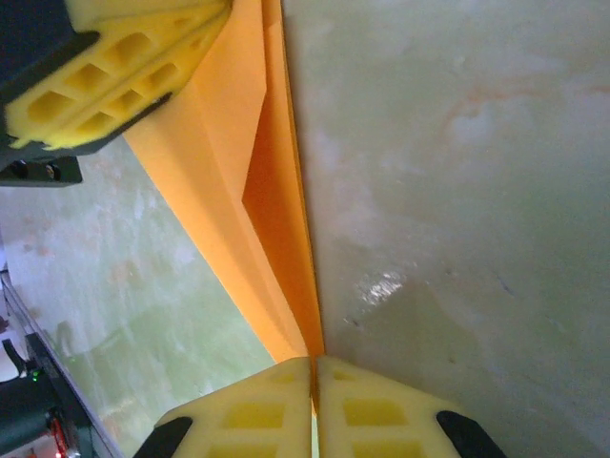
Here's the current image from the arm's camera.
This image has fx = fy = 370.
Q: How far is the layered paper at (272, 229) in front of your fingers, counting only the direction they point? Report lengths in inches. Just the number.
A: 0.8
Q: Side of the layered paper at (272, 229) with respect to the end effector: left or right?
A: left
